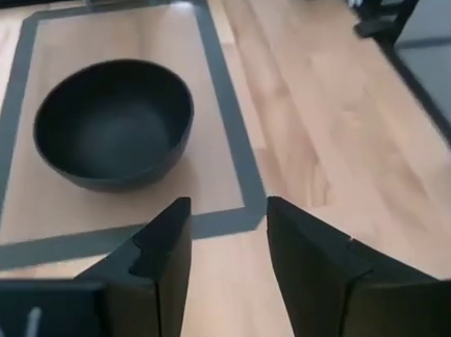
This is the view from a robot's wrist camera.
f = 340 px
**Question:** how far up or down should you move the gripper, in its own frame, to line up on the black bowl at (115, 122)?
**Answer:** down by 0.035 m

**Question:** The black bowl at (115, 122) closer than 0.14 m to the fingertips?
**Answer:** no

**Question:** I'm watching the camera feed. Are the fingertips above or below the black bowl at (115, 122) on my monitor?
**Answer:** below

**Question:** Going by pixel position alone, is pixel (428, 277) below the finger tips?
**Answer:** yes

